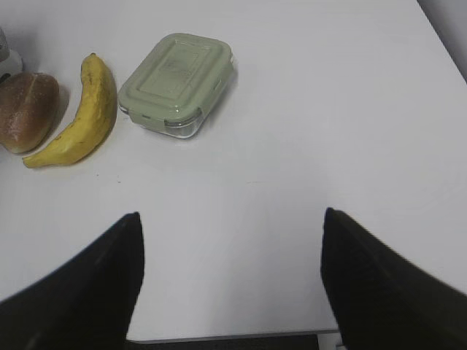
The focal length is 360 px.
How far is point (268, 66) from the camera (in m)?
0.49
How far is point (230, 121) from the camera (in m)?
0.45
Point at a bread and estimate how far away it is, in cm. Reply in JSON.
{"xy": [30, 98], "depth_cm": 41.6}
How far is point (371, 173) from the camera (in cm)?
38.8
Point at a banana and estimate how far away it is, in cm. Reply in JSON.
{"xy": [93, 123], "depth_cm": 41.9}
